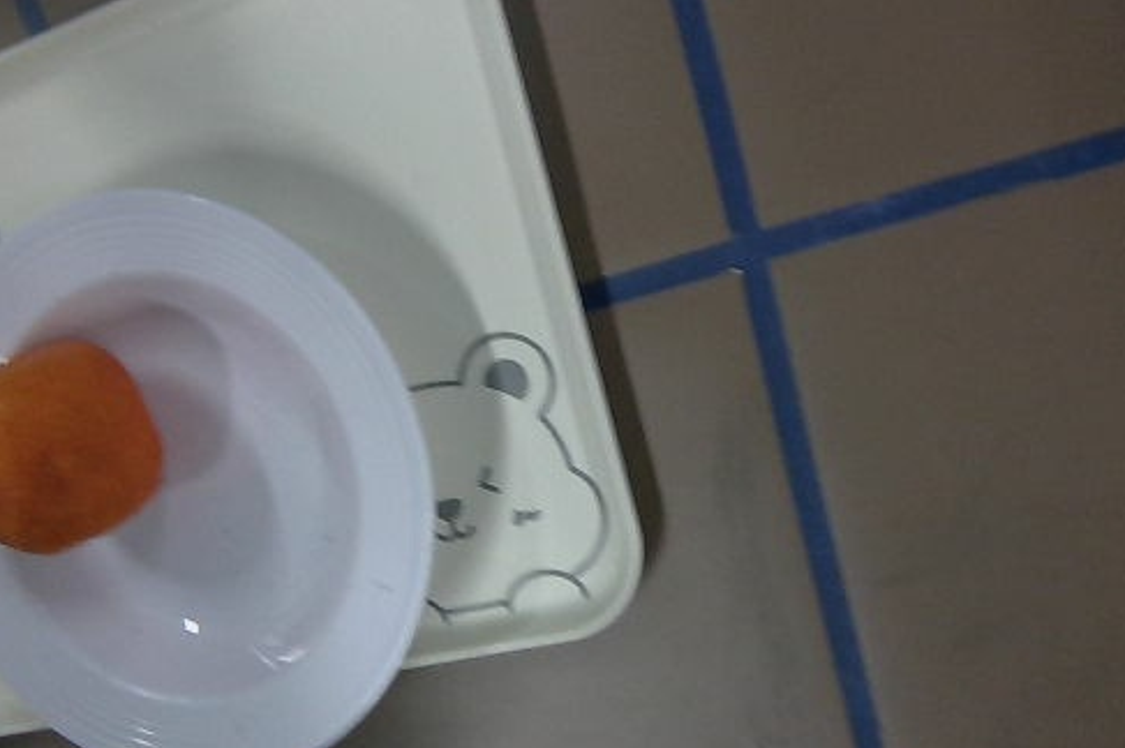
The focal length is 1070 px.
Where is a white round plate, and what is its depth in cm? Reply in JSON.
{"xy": [204, 645], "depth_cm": 43.3}
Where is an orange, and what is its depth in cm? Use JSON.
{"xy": [49, 451], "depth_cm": 36.7}
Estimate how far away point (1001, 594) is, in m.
0.342
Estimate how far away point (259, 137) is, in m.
0.397
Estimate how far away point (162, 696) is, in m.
0.423
